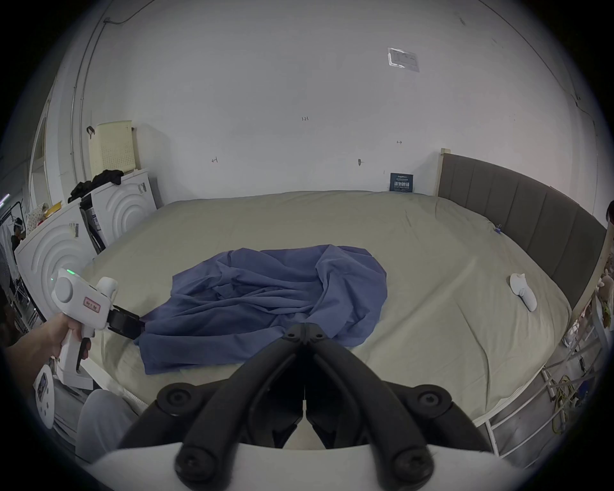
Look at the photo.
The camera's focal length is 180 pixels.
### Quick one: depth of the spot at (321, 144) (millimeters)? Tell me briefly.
About 1018 mm from the camera.

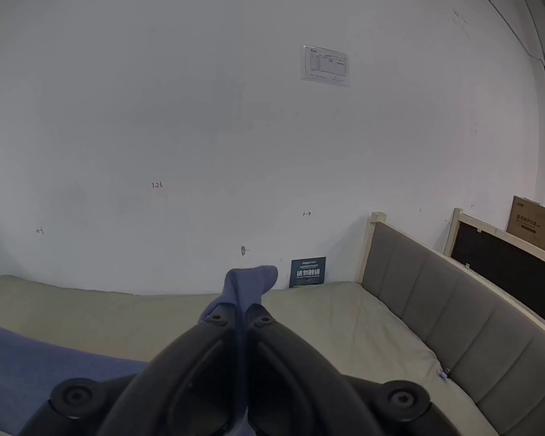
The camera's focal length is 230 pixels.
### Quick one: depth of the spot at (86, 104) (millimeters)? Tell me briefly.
About 605 mm from the camera.

